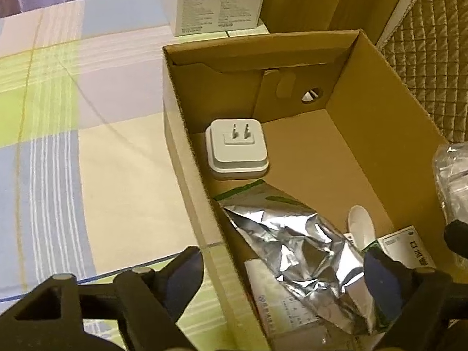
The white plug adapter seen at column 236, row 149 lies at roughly 37.0 centimetres from the camera.
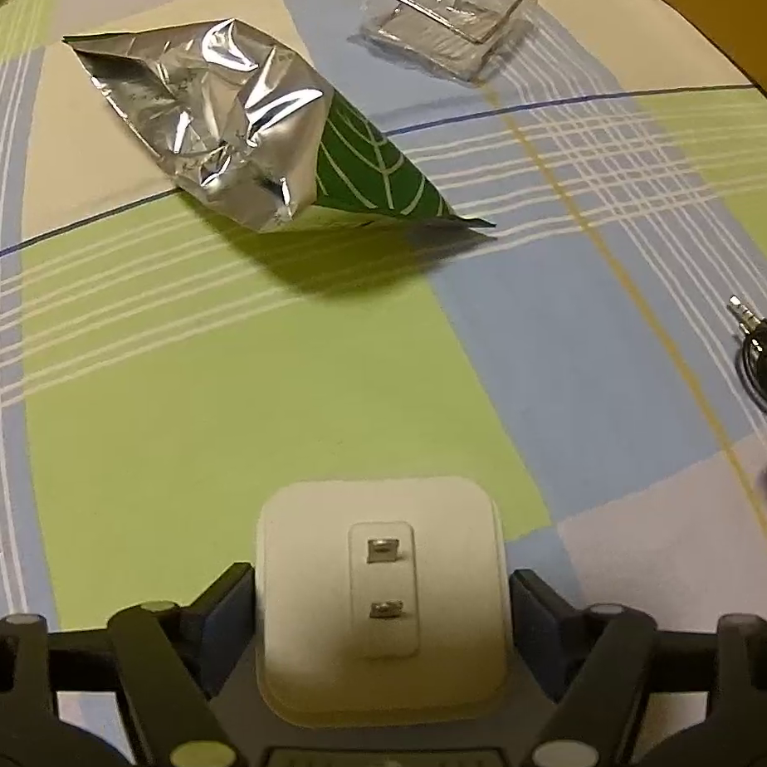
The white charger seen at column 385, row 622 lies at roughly 13.1 centimetres from the camera.
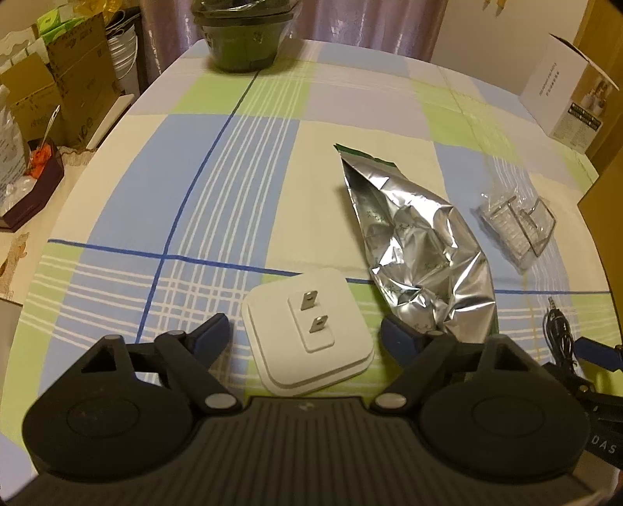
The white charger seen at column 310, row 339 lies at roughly 13.6 centimetres from the camera.
